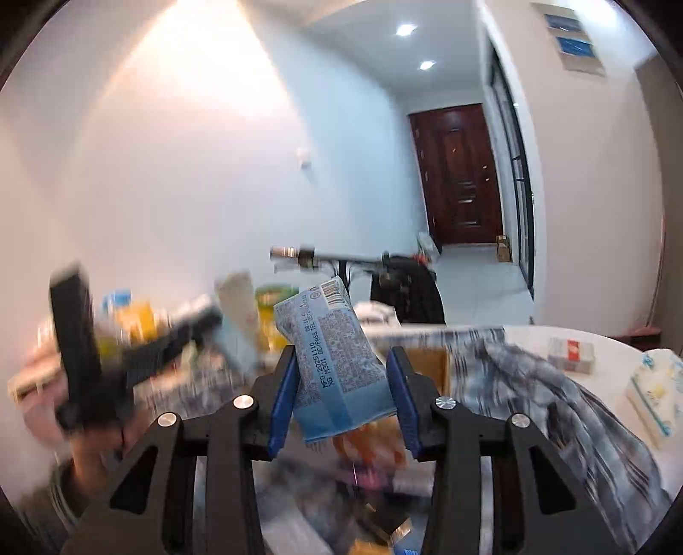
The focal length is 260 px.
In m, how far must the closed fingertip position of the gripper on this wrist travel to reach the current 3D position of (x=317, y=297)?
0.033

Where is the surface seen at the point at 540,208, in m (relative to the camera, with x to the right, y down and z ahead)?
(1.117, -0.426, 1.104)

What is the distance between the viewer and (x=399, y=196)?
2.763 meters

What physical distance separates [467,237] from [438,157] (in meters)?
1.283

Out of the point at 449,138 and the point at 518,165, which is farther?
the point at 449,138

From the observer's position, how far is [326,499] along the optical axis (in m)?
0.205

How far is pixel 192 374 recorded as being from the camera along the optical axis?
1.446 feet

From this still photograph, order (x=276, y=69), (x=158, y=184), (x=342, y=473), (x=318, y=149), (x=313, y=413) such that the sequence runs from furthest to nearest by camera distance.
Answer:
(x=318, y=149)
(x=276, y=69)
(x=158, y=184)
(x=342, y=473)
(x=313, y=413)

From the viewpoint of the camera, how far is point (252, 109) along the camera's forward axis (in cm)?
99.0

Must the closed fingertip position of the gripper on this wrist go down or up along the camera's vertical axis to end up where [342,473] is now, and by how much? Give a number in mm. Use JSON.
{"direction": "down", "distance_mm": 134}

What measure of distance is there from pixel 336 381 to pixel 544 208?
1.476 metres

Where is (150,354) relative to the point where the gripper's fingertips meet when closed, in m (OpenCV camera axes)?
(-0.129, 0.010, 0.009)

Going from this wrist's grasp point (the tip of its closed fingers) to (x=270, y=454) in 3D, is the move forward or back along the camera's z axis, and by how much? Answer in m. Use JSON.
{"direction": "back", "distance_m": 0.066}

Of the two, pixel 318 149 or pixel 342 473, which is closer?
pixel 342 473

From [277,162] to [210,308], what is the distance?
1153 mm

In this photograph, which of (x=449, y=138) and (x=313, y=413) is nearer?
(x=313, y=413)

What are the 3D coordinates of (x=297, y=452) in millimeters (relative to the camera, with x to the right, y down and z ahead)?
(-47, 181, 240)

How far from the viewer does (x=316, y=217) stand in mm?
1459

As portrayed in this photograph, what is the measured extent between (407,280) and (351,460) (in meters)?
1.015

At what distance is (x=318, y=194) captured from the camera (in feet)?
4.813

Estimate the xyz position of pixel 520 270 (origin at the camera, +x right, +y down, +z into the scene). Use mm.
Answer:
(2017, -162, 2445)

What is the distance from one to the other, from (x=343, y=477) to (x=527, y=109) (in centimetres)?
160.4

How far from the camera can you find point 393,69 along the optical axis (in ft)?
7.299

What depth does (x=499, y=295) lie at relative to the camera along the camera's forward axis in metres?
2.084

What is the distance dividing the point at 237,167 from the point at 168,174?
33.1 centimetres

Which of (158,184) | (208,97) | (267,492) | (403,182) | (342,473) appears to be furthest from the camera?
(403,182)

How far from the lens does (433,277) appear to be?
4.307 feet
